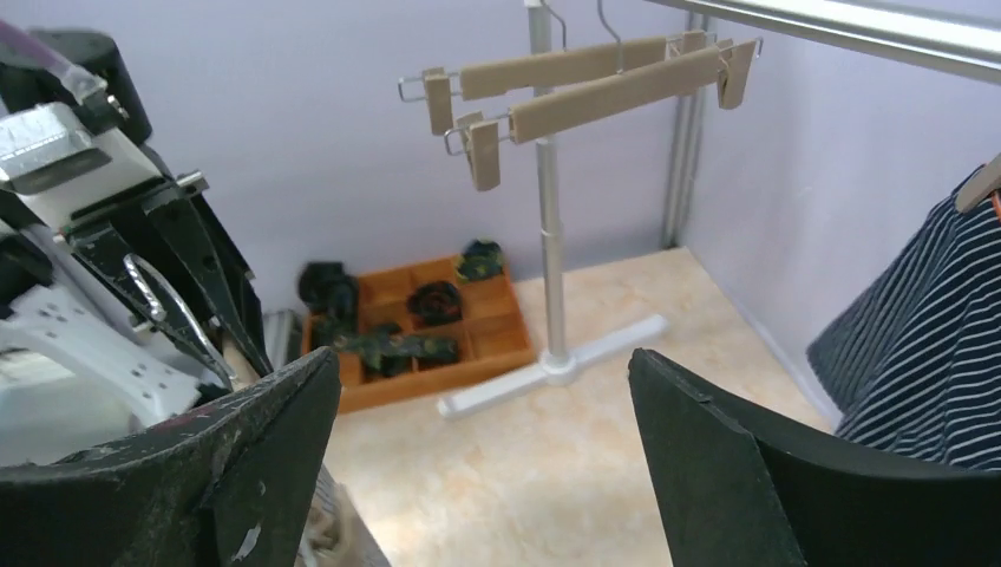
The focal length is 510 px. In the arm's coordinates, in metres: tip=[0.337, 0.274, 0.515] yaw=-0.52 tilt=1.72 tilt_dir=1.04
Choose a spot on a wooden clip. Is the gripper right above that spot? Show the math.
Wooden clip: pixel (436, 79)
Where the gripper would land: below the image
Error right in the image: about -0.050 m
Error up in the image: about 0.330 m
Image right, in the arm's axes = (cos(yaw), sin(yaw)) = (cos(-0.52), sin(-0.52)) = (0.868, -0.497)
Image up, in the arm's axes = (-sin(yaw), cos(yaw)) = (0.497, 0.868)
Move = error right * image right + error up * image up = -0.050 * (0.868, -0.497) + 0.330 * (0.497, 0.868) = (0.121, 0.311) m
Target = tip + move = (0.337, 0.274) + (0.121, 0.311) = (0.458, 0.585) m
Length of the move = sqrt(0.121^2 + 0.311^2) = 0.334 m
Lined up (within 0.02 m)? 0.334 >= 0.02, so no
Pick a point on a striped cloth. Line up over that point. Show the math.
Striped cloth: pixel (905, 354)
Where the gripper would land: below the image
Error right in the image: about 0.238 m
Error up in the image: about 0.101 m
Image right, in the arm's axes = (cos(yaw), sin(yaw)) = (cos(-0.52), sin(-0.52)) = (0.868, -0.497)
Image up, in the arm's axes = (-sin(yaw), cos(yaw)) = (0.497, 0.868)
Move = error right * image right + error up * image up = 0.238 * (0.868, -0.497) + 0.101 * (0.497, 0.868) = (0.257, -0.031) m
Target = tip + move = (0.337, 0.274) + (0.257, -0.031) = (0.594, 0.243) m
Length of the move = sqrt(0.257^2 + (-0.031)^2) = 0.259 m
Lined up before moving (within 0.02 m)? 0.259 >= 0.02, so no
